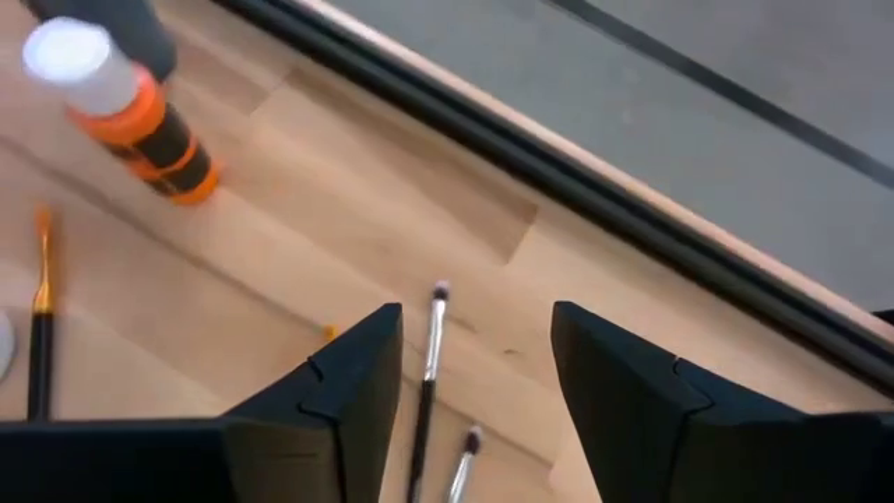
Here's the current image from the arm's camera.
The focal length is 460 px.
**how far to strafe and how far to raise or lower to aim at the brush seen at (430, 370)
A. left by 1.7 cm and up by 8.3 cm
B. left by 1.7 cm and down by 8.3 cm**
B

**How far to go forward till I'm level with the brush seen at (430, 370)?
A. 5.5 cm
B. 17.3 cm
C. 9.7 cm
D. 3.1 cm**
C

